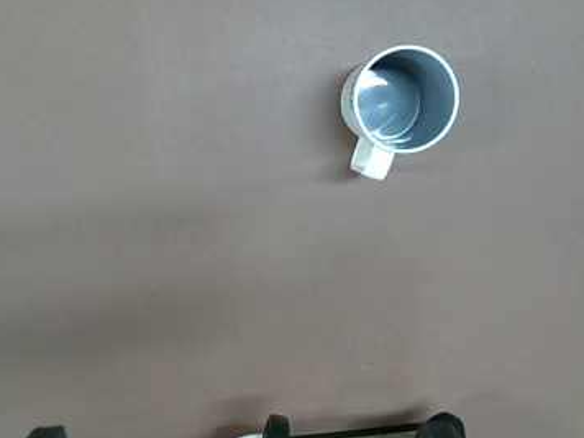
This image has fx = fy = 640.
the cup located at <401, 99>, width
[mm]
98 millimetres
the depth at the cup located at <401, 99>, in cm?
58.2 centimetres
